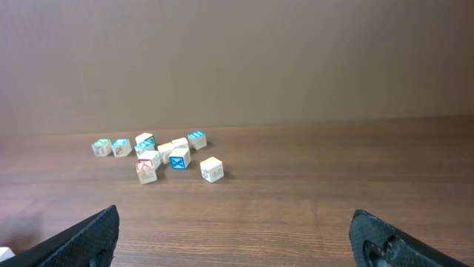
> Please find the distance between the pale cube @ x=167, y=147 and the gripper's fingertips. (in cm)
42.8
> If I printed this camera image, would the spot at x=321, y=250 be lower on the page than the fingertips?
yes
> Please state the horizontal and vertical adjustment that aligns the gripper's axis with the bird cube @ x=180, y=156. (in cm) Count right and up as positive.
(-10.7, -16.3)
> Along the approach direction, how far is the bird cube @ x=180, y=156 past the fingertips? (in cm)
33.1
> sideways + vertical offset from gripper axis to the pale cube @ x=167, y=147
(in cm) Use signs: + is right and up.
(-14.3, -16.5)
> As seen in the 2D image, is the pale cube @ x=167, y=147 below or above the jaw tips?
above
